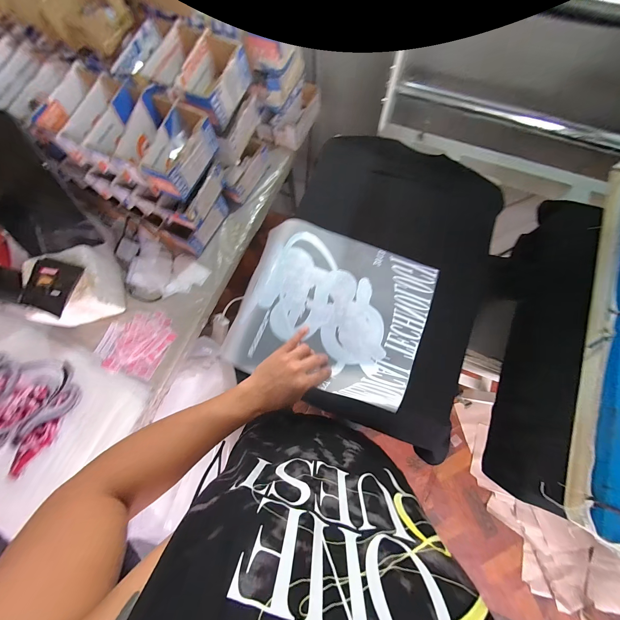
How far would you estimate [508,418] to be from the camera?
52.0 cm

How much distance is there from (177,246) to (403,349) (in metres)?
0.599

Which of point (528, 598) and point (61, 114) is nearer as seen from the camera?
point (61, 114)

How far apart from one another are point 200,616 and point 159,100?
74.7 centimetres

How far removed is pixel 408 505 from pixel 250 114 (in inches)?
32.18

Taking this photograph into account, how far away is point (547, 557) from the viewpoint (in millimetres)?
1092

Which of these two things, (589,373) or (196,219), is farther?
(196,219)

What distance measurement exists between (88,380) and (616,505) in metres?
0.940

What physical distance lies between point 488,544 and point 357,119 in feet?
5.798

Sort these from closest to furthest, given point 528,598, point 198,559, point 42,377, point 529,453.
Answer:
point 198,559 → point 529,453 → point 42,377 → point 528,598

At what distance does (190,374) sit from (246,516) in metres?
0.551

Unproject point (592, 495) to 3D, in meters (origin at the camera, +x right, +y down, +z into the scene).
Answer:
(0.359, 0.236, 0.332)

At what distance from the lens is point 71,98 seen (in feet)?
1.785

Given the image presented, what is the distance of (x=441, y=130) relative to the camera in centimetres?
78.5

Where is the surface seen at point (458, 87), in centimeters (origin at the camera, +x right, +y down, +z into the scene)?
(37.3, -56.0, 65.7)

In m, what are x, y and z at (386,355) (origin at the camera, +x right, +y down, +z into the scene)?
(0.142, 0.085, 0.483)

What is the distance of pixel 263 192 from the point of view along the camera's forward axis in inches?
28.92

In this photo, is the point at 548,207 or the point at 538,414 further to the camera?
the point at 548,207

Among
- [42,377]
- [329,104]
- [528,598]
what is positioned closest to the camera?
[42,377]

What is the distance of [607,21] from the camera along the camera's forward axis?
0.299 meters

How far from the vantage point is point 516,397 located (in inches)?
20.40

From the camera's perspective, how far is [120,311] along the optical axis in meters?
0.650

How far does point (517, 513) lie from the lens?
44.49 inches
